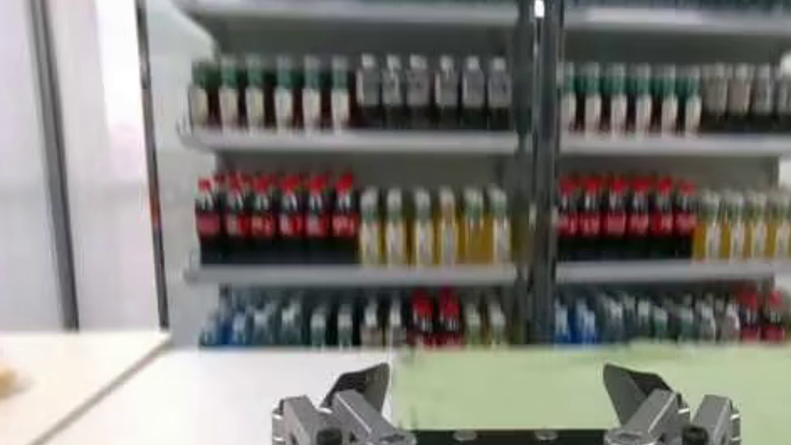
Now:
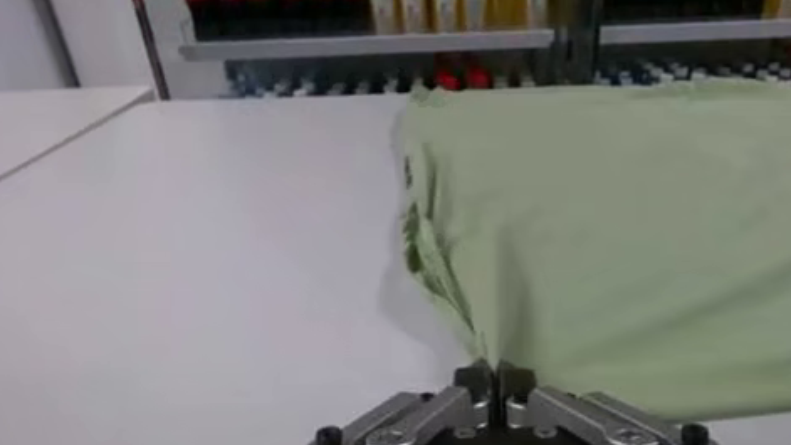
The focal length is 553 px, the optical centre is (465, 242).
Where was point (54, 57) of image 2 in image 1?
[58, 265]
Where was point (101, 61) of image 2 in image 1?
[101, 269]
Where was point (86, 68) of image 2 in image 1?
[85, 274]
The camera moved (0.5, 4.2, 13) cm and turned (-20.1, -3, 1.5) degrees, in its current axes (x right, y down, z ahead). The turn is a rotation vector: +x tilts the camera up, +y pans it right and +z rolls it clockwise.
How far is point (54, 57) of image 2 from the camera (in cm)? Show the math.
In image 1: (58, 265)
Lens distortion: small
Corrected for the turn = (58, 265) rotated by (20.1, 3, -1.5) degrees = (83, 79)
Parallax in x = 83 - 54 = 29 px
Pixels from centre = 83 - 465 = -382 px
Depth = (focal length * move right - pixels from centre * move ahead) / parallax = (553 * 0.5 - (-382) * 13) / 29 = (276.5 - (-4966)) / 29 = 5242.5 / 29 = 180.8 cm
